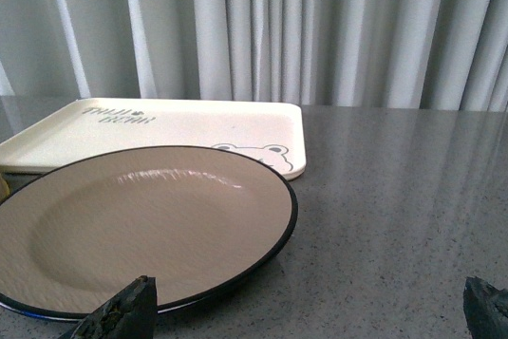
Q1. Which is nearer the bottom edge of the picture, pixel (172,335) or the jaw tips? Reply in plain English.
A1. Pixel (172,335) is nearer the bottom of the picture than the jaw tips.

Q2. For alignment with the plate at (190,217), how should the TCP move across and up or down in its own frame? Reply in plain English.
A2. The in-plane displacement from the gripper axis to the plate at (190,217) amounts to 0.078 m left and 0.103 m down.

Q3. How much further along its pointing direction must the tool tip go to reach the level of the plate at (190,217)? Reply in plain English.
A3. About 0.197 m, forward only.

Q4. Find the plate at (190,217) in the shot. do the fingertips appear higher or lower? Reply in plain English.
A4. In the shot, the fingertips appear lower than the plate at (190,217).

